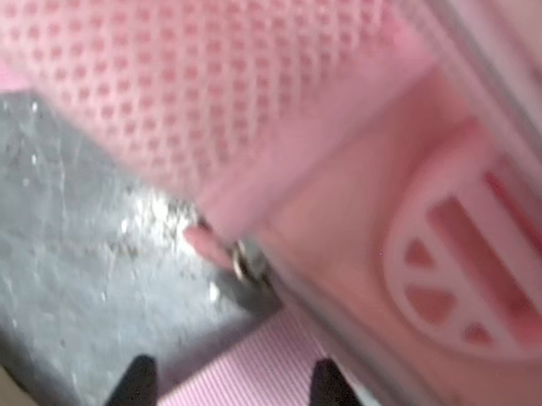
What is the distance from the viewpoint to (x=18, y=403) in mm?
145

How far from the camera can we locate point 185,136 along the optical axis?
0.208 feet

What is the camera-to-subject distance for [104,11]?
0.189 ft

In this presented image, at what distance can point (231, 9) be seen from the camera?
0.195ft

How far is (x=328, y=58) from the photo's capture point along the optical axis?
6.1 centimetres

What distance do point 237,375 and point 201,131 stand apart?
0.071 m

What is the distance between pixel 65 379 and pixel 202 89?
0.392 ft

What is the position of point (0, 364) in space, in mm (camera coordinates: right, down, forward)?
(-92, 50, 147)

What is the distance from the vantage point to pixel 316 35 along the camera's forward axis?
6.0cm

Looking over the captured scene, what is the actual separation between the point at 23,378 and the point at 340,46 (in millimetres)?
147

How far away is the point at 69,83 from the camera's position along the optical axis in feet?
0.197

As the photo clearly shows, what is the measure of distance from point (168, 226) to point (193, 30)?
66 mm

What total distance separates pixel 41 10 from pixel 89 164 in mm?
63

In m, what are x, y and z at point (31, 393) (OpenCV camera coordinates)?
(-0.080, 0.058, 0.147)

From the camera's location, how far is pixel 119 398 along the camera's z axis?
0.086 meters

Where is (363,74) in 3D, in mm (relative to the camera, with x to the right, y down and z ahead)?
(13, -18, 62)

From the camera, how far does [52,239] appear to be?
4.96 inches

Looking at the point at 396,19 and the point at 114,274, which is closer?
the point at 396,19

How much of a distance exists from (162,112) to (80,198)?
0.230 ft
